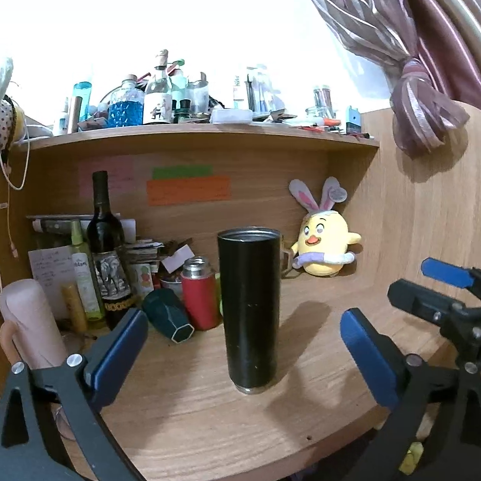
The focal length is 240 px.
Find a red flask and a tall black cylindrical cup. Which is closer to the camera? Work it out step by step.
Red flask: at (201, 294), depth ≈ 38.3 cm
Tall black cylindrical cup: at (249, 310), depth ≈ 22.0 cm
Compare the depths: 22.0 < 38.3
Closer to the camera: tall black cylindrical cup
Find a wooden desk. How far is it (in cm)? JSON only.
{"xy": [188, 414], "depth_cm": 22.6}
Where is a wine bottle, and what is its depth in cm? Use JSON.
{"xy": [107, 260], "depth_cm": 34.0}
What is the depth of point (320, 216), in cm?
59.9
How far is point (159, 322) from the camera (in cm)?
36.2
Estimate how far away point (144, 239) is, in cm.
53.8
